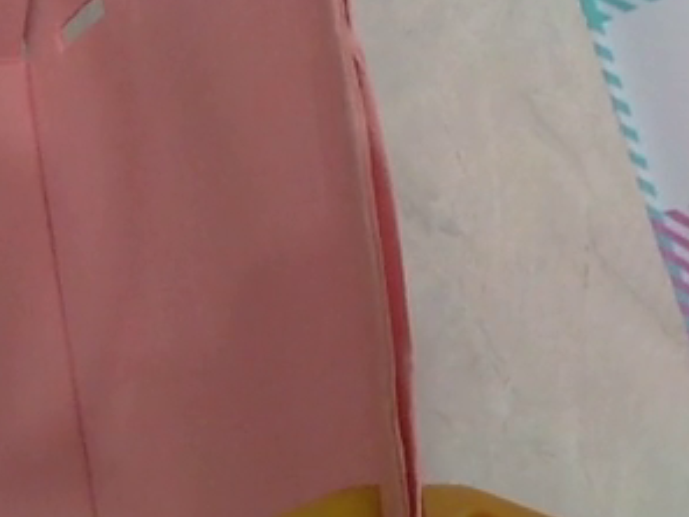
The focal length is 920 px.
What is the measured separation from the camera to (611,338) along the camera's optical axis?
0.331 m

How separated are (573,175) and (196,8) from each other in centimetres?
23.7

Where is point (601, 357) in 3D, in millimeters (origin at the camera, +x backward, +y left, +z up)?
(-326, -92, -35)

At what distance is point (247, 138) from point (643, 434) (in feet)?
0.850

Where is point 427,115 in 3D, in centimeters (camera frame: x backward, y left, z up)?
(-28.8, -2.6, 4.6)

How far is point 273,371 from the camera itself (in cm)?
12.2

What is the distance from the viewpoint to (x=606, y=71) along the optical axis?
1.251ft

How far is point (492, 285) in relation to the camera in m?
0.294

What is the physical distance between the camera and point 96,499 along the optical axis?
6.65 inches

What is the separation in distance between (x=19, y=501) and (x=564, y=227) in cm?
21.5

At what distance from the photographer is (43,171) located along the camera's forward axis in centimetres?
17.6

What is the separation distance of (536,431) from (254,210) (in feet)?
0.653

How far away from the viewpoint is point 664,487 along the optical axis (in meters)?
0.336

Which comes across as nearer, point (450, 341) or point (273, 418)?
point (273, 418)

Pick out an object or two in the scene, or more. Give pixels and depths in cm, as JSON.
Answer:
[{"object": "box", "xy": [8, 331], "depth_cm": 17.1}]

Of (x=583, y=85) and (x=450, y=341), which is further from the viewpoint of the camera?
(x=583, y=85)

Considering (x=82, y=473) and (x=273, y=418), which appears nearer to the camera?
(x=273, y=418)

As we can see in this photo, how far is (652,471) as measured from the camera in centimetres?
33.3
